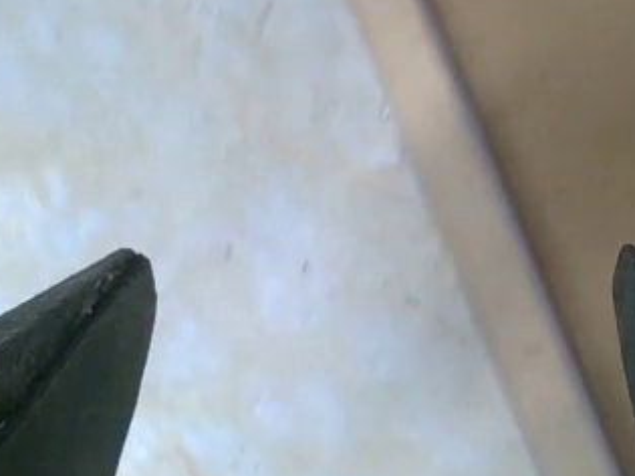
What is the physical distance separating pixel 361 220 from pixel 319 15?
0.051m

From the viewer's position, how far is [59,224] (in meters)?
0.255

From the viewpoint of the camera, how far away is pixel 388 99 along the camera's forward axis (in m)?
0.203

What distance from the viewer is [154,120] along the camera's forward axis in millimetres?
234

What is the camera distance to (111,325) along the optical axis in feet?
0.433

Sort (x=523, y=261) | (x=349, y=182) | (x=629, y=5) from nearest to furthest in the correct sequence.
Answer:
(x=629, y=5) → (x=523, y=261) → (x=349, y=182)

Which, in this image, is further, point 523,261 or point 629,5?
point 523,261

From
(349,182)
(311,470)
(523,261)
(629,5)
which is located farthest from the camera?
(311,470)

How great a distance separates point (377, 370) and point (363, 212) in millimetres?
40

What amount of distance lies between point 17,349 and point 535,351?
127mm

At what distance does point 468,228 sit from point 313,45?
0.191ft

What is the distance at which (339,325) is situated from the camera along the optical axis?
0.224 meters

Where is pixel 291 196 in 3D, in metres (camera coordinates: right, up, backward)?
(-0.006, 0.011, -0.222)

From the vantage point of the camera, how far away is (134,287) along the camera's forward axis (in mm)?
141

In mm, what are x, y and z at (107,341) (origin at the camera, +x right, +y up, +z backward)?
(-30, -15, -131)

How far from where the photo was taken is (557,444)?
203mm

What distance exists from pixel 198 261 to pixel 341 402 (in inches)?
2.08

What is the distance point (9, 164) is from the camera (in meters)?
0.259

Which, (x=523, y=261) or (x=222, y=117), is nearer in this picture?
(x=523, y=261)

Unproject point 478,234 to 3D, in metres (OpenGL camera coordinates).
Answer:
(0.038, 0.001, -0.200)

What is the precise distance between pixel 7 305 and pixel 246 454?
0.281 feet

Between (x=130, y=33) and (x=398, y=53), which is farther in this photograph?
(x=130, y=33)

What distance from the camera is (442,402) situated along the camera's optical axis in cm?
21.6
